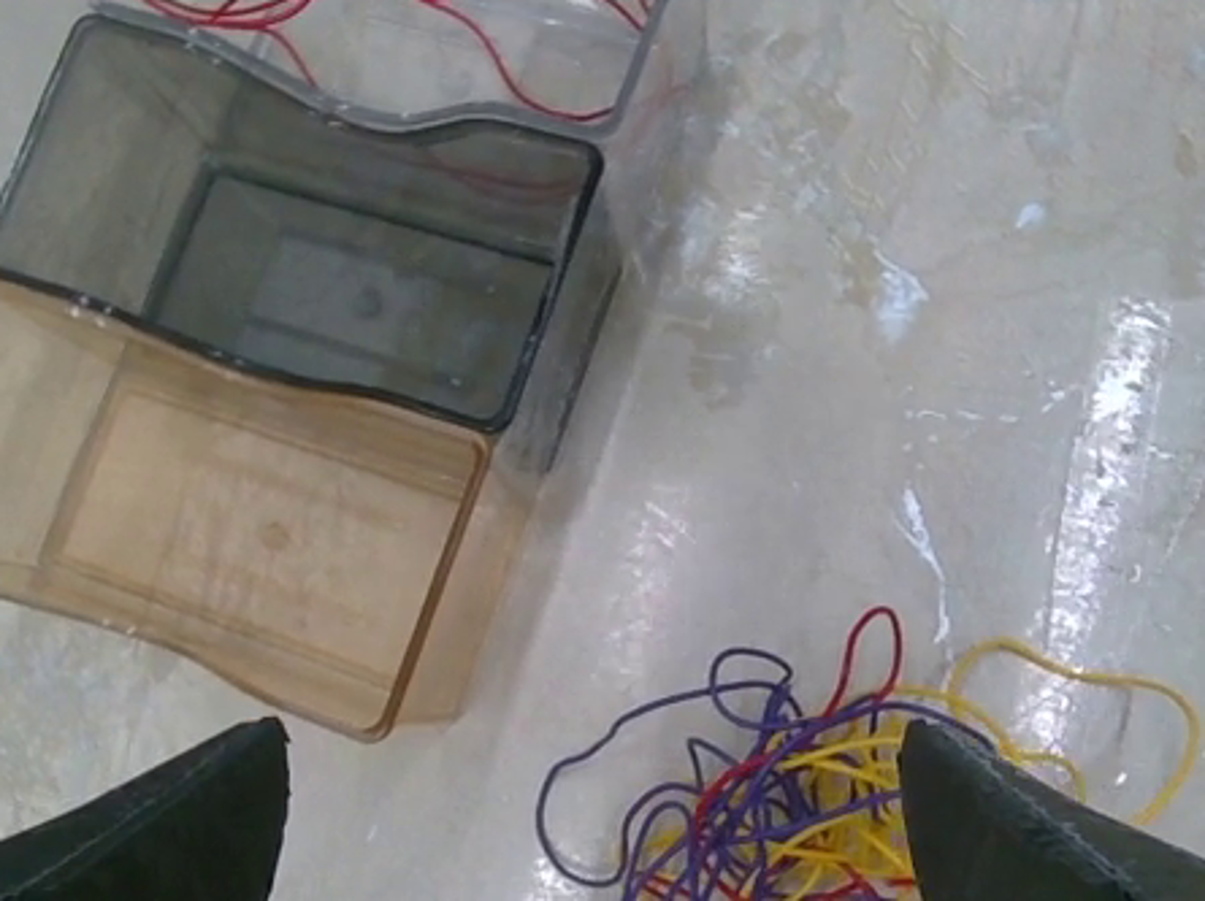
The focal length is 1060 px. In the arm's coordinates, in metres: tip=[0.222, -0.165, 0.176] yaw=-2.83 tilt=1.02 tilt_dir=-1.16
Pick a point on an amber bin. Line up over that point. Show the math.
Amber bin: at (310, 539)
Where the gripper would land: (705, 754)
Error right in the image ≈ -0.124 m
Error up in the image ≈ 0.066 m
Image right, in the arm's axes = (cos(yaw), sin(yaw)) = (cos(-2.83), sin(-2.83)) = (-0.952, -0.307)
Image up, in the arm's axes = (-sin(yaw), cos(yaw)) = (0.307, -0.952)
Move = error right × image right + error up × image up = -0.124 × (-0.952, -0.307) + 0.066 × (0.307, -0.952) = (0.138, -0.025) m
Target = tip + move = (0.222, -0.165) + (0.138, -0.025) = (0.360, -0.190) m
Distance to move = √(0.138² + (-0.025)²) = 0.140 m
Lined up already (within 0.02 m)? 0.140 ≥ 0.02, so no
